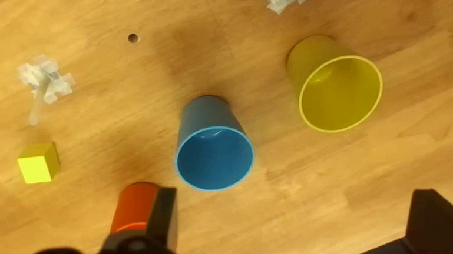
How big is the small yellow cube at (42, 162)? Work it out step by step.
Physical size ≈ 4.1 cm
Opposite edges: (20, 168), (58, 158)
Size in pixels = √((58 − 20)² + (168 − 158)²) = 39 px
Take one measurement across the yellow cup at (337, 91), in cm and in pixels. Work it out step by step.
Physical size ≈ 9.4 cm
Opposite edges: (287, 63), (372, 111)
Size in pixels = √((372 − 287)² + (111 − 63)²) = 98 px
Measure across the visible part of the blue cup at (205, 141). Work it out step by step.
Physical size ≈ 9.6 cm
Opposite edges: (185, 107), (231, 186)
Size in pixels = √((231 − 185)² + (186 − 107)²) = 91 px
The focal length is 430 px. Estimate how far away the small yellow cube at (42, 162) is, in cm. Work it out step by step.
Distance = focal length × physical size / size in pixels = 430 × 4.1 / 39 = 45.2 cm
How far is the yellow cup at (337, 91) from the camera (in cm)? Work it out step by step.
Distance = focal length × physical size / size in pixels = 430 × 9.4 / 98 = 41.2 cm
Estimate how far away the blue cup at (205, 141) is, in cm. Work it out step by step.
Distance = focal length × physical size / size in pixels = 430 × 9.6 / 91 = 45.4 cm
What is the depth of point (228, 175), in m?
0.441
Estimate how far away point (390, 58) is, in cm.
47.0
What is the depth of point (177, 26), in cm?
42.3
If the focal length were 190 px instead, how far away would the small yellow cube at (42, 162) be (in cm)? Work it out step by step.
Distance = focal length × physical size / size in pixels = 190 × 4.1 / 39 = 20.0 cm
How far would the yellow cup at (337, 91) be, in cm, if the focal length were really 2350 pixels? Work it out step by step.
Distance = focal length × physical size / size in pixels = 2350 × 9.4 / 98 = 225.4 cm
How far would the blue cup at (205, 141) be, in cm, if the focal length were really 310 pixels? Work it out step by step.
Distance = focal length × physical size / size in pixels = 310 × 9.6 / 91 = 32.7 cm
